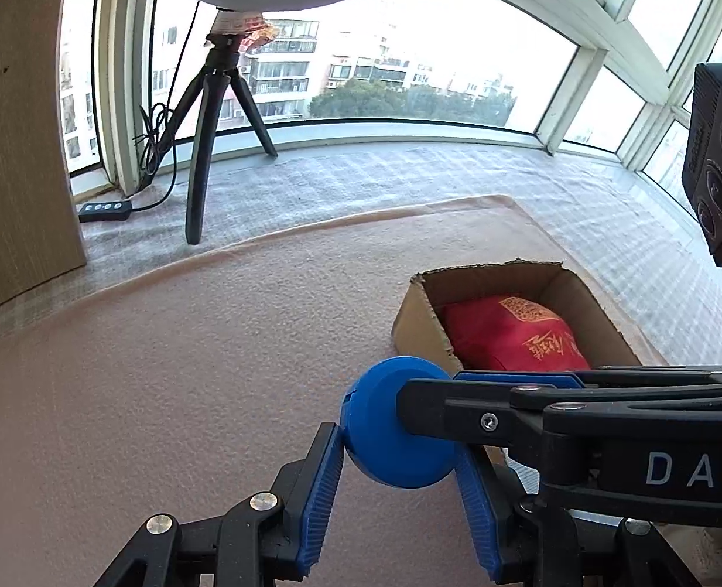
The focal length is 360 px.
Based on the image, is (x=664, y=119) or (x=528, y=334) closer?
(x=528, y=334)

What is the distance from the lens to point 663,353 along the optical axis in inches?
13.90

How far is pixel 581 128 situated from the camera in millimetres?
891

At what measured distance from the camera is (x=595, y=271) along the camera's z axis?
436 mm

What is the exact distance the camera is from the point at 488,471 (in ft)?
0.264

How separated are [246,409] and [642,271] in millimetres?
641

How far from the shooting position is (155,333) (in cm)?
24.0

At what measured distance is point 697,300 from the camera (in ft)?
1.684

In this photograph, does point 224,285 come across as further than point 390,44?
No

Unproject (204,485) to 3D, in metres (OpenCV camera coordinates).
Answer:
(-0.096, 0.109, 0.177)

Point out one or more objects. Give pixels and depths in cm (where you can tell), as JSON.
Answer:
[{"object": "round blue disc", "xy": [391, 443], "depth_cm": 11.2}, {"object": "pink mat", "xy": [133, 378], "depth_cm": 21.2}, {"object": "cable remote", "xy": [104, 208]}, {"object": "red bag", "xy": [514, 337], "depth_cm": 23.0}, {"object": "black tripod", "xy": [204, 173], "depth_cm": 30.0}, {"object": "open cardboard box", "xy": [414, 314], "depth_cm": 23.4}]

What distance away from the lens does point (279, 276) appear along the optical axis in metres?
0.301

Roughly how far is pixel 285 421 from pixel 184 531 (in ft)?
0.515

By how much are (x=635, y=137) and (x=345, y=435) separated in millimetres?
1600

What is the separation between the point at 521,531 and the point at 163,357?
246 millimetres

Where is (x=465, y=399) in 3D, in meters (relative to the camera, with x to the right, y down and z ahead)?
(0.030, 0.030, 0.096)

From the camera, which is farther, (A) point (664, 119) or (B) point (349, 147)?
(A) point (664, 119)

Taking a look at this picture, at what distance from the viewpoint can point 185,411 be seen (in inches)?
8.12
